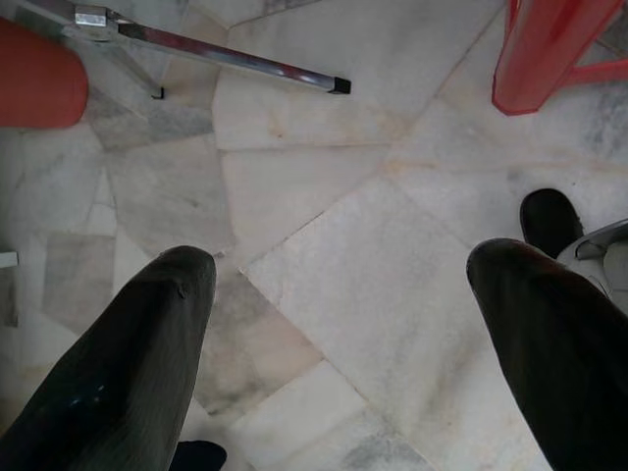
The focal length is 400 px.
Comparing point (26, 300) with point (433, 278), the object at greater depth is point (26, 300).
Point (234, 243) is at a depth of 29.8 in.
The depth of point (237, 437) is 31.5 in.
In this image, the depth of point (118, 58) is roughly 23.0 in.
Measured from the camera, point (14, 287) is 41.6 in away.
The distance from the camera to point (549, 178) is 22.1 in.
